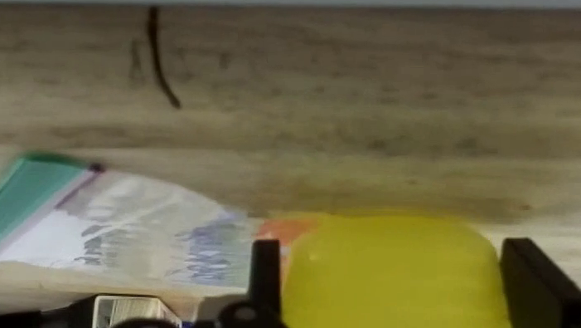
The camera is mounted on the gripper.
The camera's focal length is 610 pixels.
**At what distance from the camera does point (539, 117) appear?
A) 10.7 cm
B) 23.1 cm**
A)

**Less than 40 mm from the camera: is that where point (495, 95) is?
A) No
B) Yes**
A)

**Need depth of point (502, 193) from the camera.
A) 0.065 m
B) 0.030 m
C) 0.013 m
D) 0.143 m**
D)

